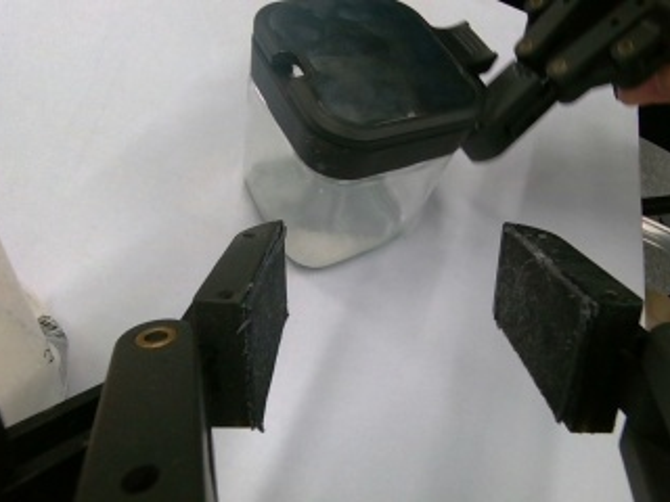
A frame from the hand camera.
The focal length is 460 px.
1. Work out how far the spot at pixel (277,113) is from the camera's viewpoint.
Roughly 16.4 centimetres.
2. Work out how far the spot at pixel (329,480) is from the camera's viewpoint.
Roughly 17.0 centimetres.
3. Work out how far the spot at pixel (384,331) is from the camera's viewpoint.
Roughly 20.6 centimetres.
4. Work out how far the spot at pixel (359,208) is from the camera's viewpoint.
Roughly 18.2 centimetres.
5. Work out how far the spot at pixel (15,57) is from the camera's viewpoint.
Roughly 24.1 centimetres.
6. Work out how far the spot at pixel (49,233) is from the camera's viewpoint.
Roughly 19.6 centimetres.
